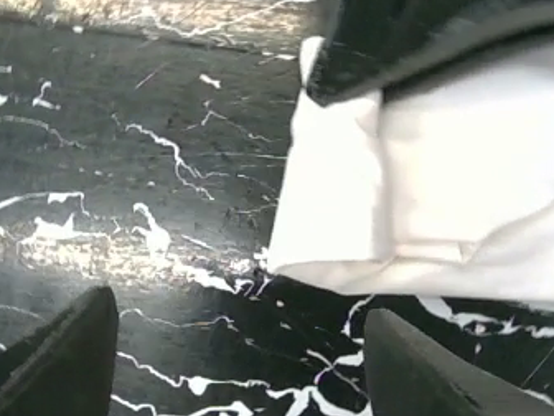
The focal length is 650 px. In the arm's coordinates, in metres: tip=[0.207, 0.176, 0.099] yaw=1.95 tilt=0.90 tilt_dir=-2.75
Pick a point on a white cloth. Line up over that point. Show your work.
White cloth: pixel (533, 179)
Going straight down, the gripper lands at: (238, 299)
Offset right in the picture ≈ 0.101 m
Offset up in the picture ≈ 0.042 m
Picture right, in the arm's axes = (cos(yaw), sin(yaw)) = (cos(1.95), sin(1.95)) = (-0.370, 0.929)
Picture up, in the arm's axes = (-sin(yaw), cos(yaw)) = (-0.929, -0.370)
Move = offset right × picture right + offset up × picture up = 0.101 × (-0.370, 0.929) + 0.042 × (-0.929, -0.370) = (-0.076, 0.078) m
Target = tip + move = (0.207, 0.176) + (-0.076, 0.078) = (0.131, 0.254) m
Distance to move = √((-0.076)² + 0.078²) = 0.109 m
Lined up before the move (within 0.02 m)? 0.109 ≥ 0.02, so no
